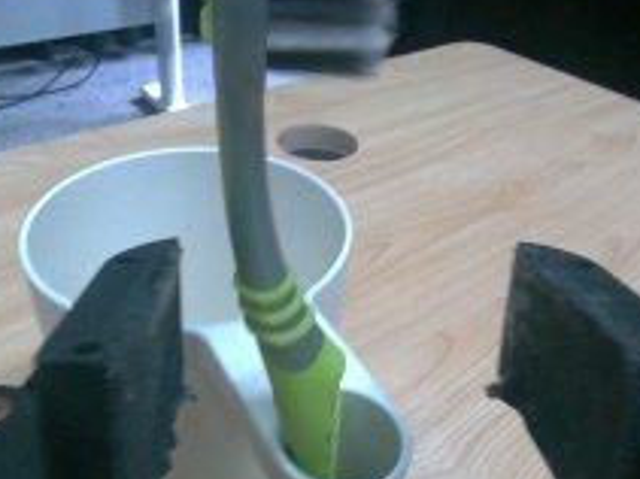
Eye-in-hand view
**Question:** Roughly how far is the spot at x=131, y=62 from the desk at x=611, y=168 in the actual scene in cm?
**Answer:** I'd say 189.4 cm.

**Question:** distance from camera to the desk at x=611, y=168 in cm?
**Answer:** The desk at x=611, y=168 sits about 41.1 cm away.

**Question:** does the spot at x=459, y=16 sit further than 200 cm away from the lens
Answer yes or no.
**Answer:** No

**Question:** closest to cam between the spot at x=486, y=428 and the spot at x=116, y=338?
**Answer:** The spot at x=116, y=338 is closer to the camera.

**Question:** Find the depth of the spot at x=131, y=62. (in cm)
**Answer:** I'd estimate 206.3 cm.

